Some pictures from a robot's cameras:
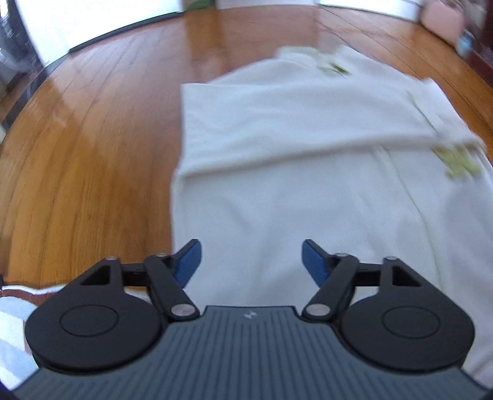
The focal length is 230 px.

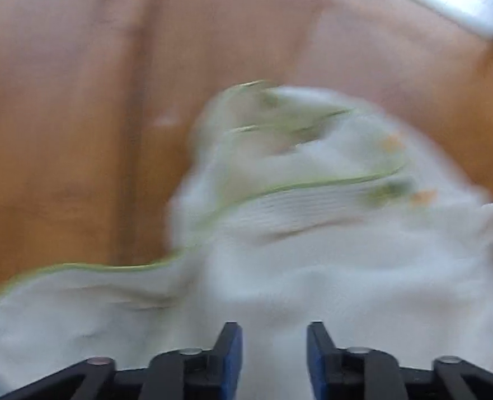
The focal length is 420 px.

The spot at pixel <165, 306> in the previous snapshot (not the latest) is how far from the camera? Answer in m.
0.064

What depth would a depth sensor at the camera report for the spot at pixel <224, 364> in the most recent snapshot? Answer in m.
0.099

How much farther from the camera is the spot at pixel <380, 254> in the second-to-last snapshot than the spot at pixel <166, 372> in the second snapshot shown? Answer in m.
0.106

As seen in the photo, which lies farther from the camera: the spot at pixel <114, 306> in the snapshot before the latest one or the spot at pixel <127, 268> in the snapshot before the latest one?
spot at pixel <127, 268> in the snapshot before the latest one

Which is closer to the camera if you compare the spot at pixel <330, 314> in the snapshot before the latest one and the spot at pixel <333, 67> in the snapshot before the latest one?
spot at pixel <330, 314> in the snapshot before the latest one

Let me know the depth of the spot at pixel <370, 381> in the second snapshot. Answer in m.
0.083

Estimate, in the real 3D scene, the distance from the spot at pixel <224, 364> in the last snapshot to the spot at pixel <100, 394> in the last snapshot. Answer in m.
0.033

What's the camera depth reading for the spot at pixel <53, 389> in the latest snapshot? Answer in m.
0.079

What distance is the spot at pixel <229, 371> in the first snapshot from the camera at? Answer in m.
0.041

